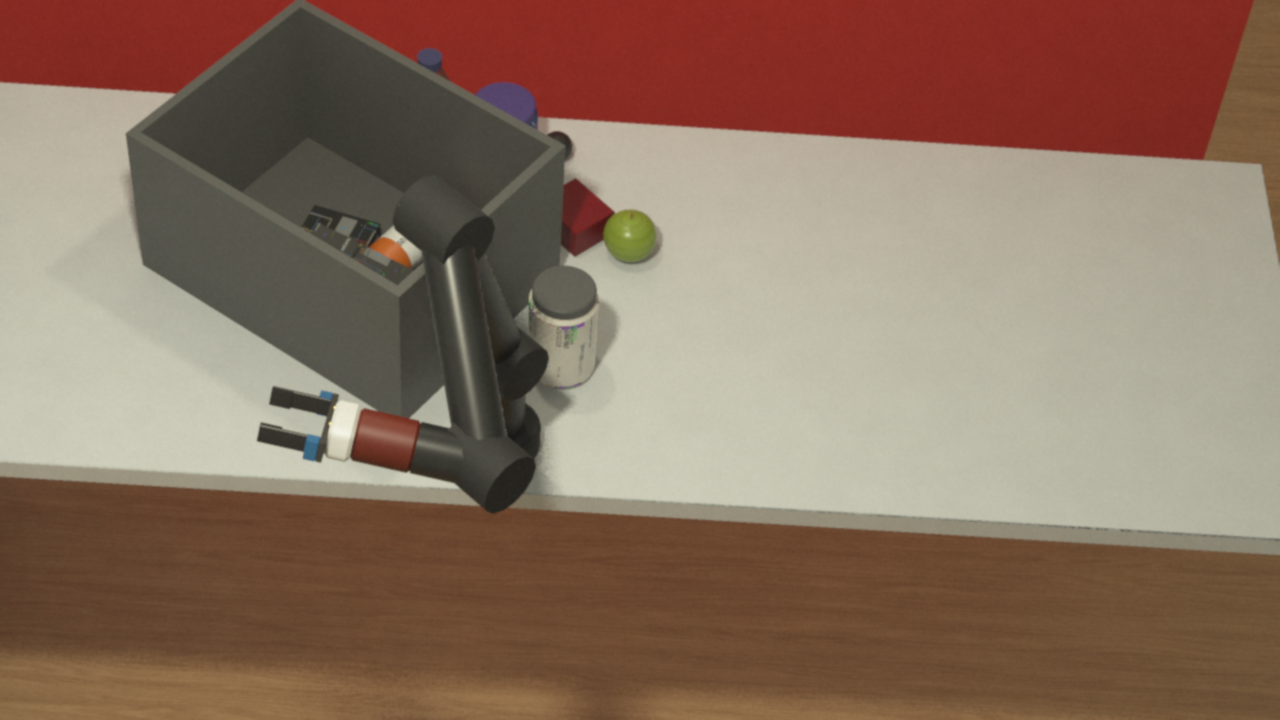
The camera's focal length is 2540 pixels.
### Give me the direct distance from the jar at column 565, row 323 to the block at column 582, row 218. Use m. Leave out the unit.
0.25

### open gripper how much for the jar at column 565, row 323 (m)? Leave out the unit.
0.08

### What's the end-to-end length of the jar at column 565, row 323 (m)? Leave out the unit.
0.15

